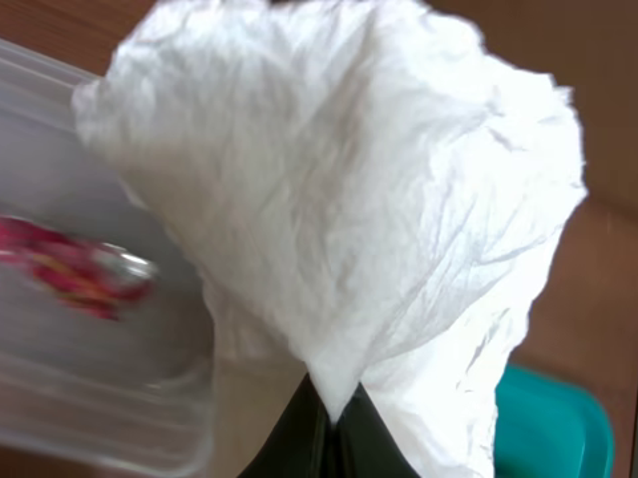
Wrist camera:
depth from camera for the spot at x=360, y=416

7.1cm

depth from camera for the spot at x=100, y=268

30.2cm

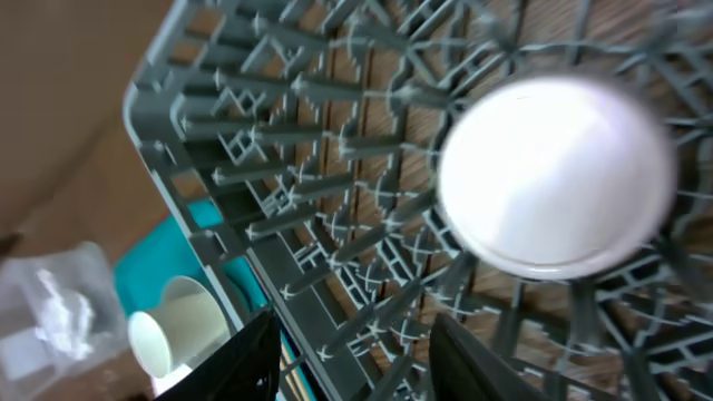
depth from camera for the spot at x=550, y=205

17.2cm

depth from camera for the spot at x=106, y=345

59.0cm

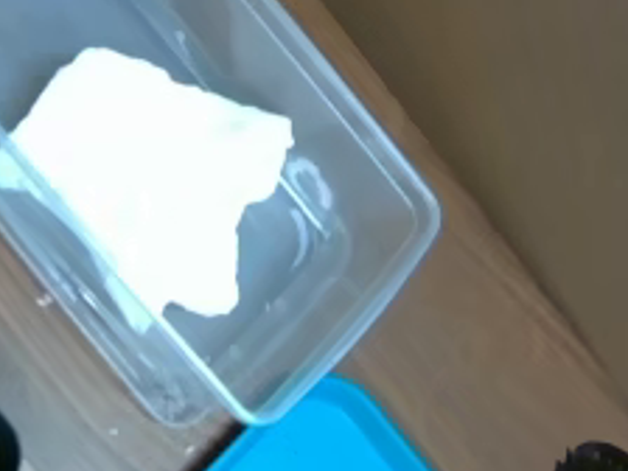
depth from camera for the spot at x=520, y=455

70.4cm

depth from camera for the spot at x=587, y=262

70.1cm

